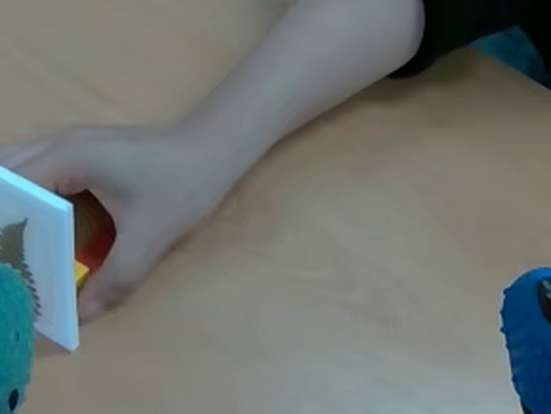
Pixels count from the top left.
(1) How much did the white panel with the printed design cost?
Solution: I can't tell its price from the photo.
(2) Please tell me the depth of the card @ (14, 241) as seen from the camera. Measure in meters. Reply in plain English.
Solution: Somewhere near 0.35 m.
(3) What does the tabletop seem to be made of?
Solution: Light-coloured wood or wood laminate
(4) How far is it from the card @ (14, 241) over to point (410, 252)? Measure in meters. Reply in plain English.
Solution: That's roughly 0.24 m.
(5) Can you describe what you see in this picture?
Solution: A person's arm in a dark sleeve reaches across a pale tabletop to hold something behind a white panel with a dark fern-like print, with a teal gripper finger at the left edge and a blue one at the right.
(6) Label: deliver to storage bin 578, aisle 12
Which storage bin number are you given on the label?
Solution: The label gives storage bin 578.
